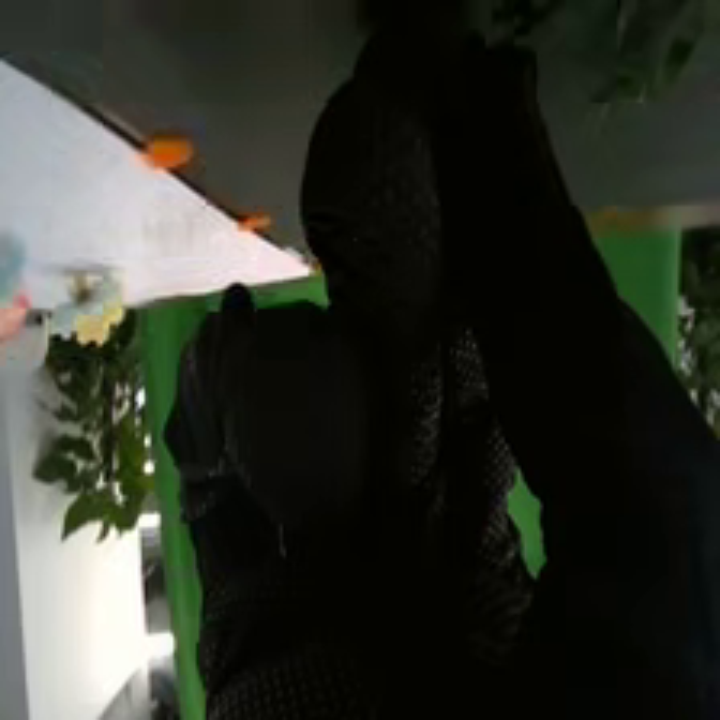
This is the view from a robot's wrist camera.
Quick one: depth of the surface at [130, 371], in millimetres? 2651 mm
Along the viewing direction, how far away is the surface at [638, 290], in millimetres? 1070 mm
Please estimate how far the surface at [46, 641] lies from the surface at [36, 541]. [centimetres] 39.6 cm
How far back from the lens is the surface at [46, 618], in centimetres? 239.4 cm
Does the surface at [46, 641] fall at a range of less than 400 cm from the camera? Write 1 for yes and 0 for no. 1
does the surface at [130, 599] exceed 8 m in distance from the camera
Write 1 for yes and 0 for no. 0
